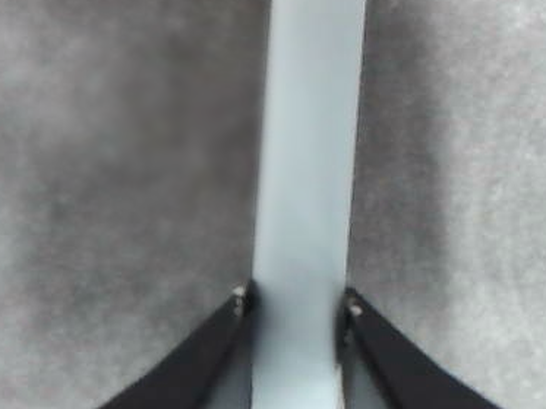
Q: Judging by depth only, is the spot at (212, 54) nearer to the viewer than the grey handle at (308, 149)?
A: no
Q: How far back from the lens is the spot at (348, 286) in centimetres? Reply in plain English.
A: That's 14.1 centimeters.
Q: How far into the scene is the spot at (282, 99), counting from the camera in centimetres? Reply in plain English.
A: About 12.1 centimeters from the camera.
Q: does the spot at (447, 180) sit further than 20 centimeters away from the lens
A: no
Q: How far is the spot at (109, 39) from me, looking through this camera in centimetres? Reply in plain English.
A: That's 14.8 centimeters.
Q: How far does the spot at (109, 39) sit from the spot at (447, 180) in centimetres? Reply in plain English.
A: Straight line: 8.5 centimeters.
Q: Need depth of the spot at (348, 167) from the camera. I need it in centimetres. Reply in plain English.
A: The depth is 12.3 centimeters.
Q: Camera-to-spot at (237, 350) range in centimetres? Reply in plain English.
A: I'd say 10.9 centimeters.
